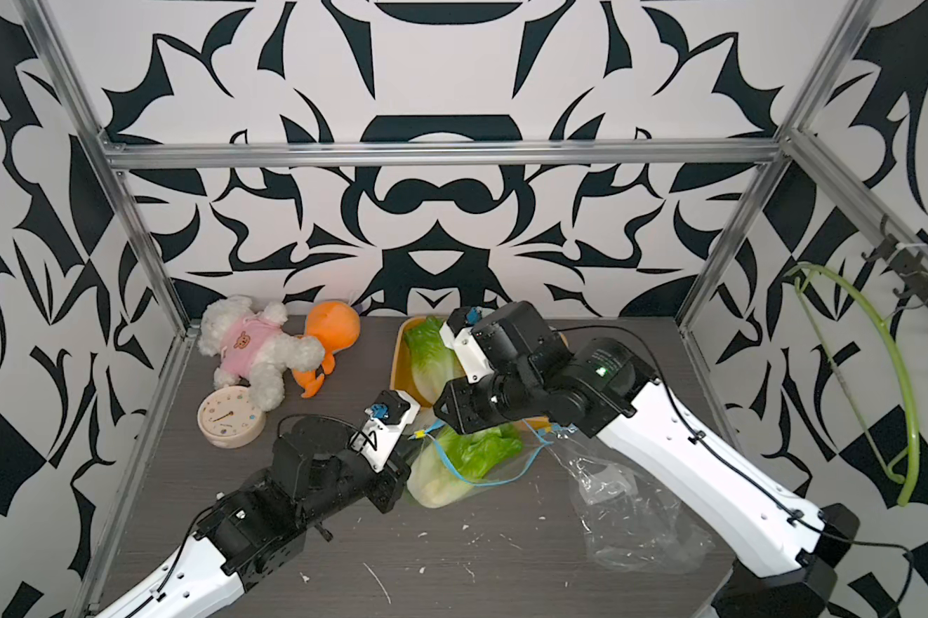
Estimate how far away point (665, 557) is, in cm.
85.9
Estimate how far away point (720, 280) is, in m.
1.160
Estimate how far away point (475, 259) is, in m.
1.160
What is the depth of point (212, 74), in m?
0.858
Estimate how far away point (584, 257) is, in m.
1.152
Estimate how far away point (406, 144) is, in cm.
94.4
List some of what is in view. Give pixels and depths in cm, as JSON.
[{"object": "orange plush toy", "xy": [335, 325], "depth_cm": 111.9}, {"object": "white plush toy pink shirt", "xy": [250, 346], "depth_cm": 106.8}, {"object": "small round beige clock", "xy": [228, 417], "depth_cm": 102.0}, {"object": "green hose loop", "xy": [828, 274], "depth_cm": 82.2}]
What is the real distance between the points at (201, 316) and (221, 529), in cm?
72.5
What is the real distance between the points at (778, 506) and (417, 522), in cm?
58.8
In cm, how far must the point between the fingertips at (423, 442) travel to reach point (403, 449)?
6.9
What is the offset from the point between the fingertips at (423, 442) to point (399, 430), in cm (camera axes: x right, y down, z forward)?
-2.9, -2.7, -10.2
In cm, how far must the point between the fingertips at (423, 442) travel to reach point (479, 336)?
21.6
